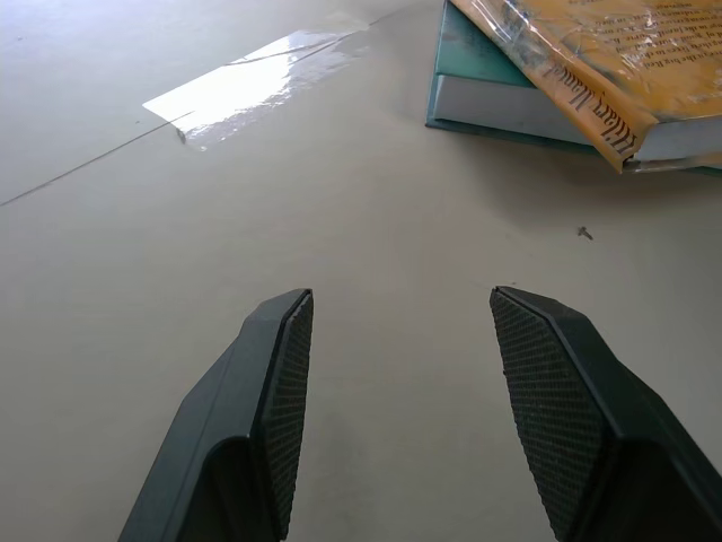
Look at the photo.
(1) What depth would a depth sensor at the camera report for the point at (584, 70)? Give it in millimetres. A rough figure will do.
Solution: About 164 mm.
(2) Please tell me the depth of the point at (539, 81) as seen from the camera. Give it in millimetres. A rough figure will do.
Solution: About 181 mm.
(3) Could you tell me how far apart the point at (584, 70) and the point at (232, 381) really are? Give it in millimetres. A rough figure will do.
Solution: About 169 mm.
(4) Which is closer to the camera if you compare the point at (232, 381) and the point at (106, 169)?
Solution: The point at (232, 381).
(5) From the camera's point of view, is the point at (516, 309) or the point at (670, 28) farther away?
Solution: The point at (670, 28).
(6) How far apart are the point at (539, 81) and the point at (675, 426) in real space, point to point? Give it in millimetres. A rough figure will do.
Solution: About 160 mm.
